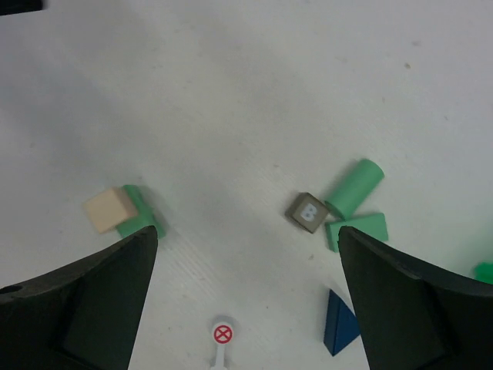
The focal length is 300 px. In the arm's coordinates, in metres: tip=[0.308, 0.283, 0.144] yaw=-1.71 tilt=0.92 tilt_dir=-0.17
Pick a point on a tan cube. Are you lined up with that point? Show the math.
Tan cube: pixel (112, 207)
Spot straight below the gripper: (244, 214)
Offset right in the image ≈ -0.110 m
Offset up in the image ≈ 0.007 m
Image right, in the arm's axes = (cos(yaw), sin(yaw)) = (cos(-1.71), sin(-1.71)) = (-0.139, -0.990)
Image up, in the arm's axes = (-sin(yaw), cos(yaw)) = (0.990, -0.139)
Move = offset right · image right + offset up · image up = -0.110 · (-0.139, -0.990) + 0.007 · (0.990, -0.139) = (0.022, 0.108) m
Target = tip + move = (0.308, 0.283) + (0.022, 0.108) = (0.330, 0.391) m
Distance to move = √(0.022² + 0.108²) = 0.110 m
Lined up (within 0.02 m)? 0.110 ≥ 0.02, so no
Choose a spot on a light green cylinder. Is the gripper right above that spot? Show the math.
Light green cylinder: pixel (365, 176)
Spot straight below the gripper: (244, 214)
Offset right in the image ≈ 0.118 m
Offset up in the image ≈ 0.037 m
Image right, in the arm's axes = (cos(yaw), sin(yaw)) = (cos(-1.71), sin(-1.71)) = (-0.139, -0.990)
Image up, in the arm's axes = (-sin(yaw), cos(yaw)) = (0.990, -0.139)
Move = offset right · image right + offset up · image up = 0.118 · (-0.139, -0.990) + 0.037 · (0.990, -0.139) = (0.020, -0.122) m
Target = tip + move = (0.308, 0.283) + (0.020, -0.122) = (0.328, 0.161) m
Distance to move = √(0.020² + (-0.122)²) = 0.124 m
Lined up (within 0.02 m)? 0.124 ≥ 0.02, so no
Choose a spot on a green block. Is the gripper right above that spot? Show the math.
Green block: pixel (372, 225)
Spot straight below the gripper: (244, 214)
Offset right in the image ≈ 0.130 m
Offset up in the image ≈ -0.011 m
Image right, in the arm's axes = (cos(yaw), sin(yaw)) = (cos(-1.71), sin(-1.71)) = (-0.139, -0.990)
Image up, in the arm's axes = (-sin(yaw), cos(yaw)) = (0.990, -0.139)
Move = offset right · image right + offset up · image up = 0.130 · (-0.139, -0.990) + (-0.011) · (0.990, -0.139) = (-0.029, -0.127) m
Target = tip + move = (0.308, 0.283) + (-0.029, -0.127) = (0.279, 0.156) m
Distance to move = √((-0.029)² + (-0.127)²) = 0.130 m
Lined up (within 0.02 m)? 0.130 ≥ 0.02, so no
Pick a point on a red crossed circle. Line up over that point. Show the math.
Red crossed circle: pixel (223, 333)
Spot straight below the gripper: (244, 214)
Offset right in the image ≈ -0.019 m
Offset up in the image ≈ -0.115 m
Image right, in the arm's axes = (cos(yaw), sin(yaw)) = (cos(-1.71), sin(-1.71)) = (-0.139, -0.990)
Image up, in the arm's axes = (-sin(yaw), cos(yaw)) = (0.990, -0.139)
Move = offset right · image right + offset up · image up = -0.019 · (-0.139, -0.990) + (-0.115) · (0.990, -0.139) = (-0.111, 0.035) m
Target = tip + move = (0.308, 0.283) + (-0.111, 0.035) = (0.197, 0.318) m
Distance to move = √((-0.111)² + 0.035²) = 0.116 m
Lined up to begin with (within 0.02 m)? 0.116 ≥ 0.02, so no
